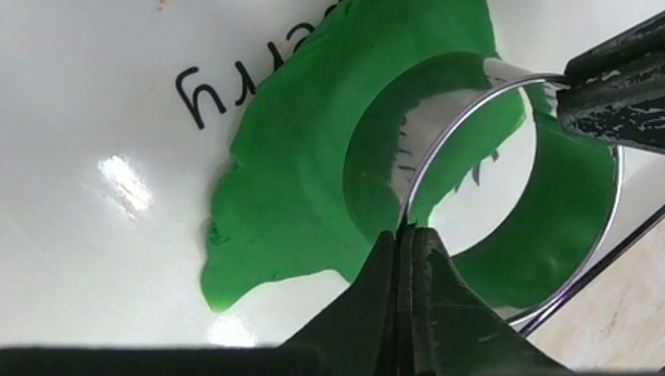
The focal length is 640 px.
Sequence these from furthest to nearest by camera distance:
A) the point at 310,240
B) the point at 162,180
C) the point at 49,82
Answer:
1. the point at 310,240
2. the point at 162,180
3. the point at 49,82

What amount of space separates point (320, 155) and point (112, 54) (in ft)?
0.21

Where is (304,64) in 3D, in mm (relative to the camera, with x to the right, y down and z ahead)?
(-7, -33, 174)

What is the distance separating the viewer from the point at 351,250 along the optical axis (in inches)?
8.33

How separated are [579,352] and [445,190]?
170 mm

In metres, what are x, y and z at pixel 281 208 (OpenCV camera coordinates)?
(-0.014, 0.006, 0.191)

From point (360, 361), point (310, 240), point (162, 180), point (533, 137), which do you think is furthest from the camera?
point (533, 137)

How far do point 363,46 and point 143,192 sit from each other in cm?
7.0

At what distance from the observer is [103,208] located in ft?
0.55

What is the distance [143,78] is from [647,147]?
0.401 feet

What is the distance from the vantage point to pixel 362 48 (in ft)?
0.59

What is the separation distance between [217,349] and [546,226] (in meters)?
0.16

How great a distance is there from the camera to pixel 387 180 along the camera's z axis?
161 mm

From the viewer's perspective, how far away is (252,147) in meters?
0.18

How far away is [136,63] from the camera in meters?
0.16

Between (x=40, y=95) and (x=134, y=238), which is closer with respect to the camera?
(x=40, y=95)

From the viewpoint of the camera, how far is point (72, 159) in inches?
6.27

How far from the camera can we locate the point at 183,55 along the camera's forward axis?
0.527ft

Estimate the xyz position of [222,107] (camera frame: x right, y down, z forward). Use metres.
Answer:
(-0.028, -0.021, 0.172)

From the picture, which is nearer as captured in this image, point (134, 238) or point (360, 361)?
point (360, 361)

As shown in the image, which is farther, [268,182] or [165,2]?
[268,182]

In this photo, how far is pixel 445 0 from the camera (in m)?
0.19

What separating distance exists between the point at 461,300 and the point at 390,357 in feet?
0.08
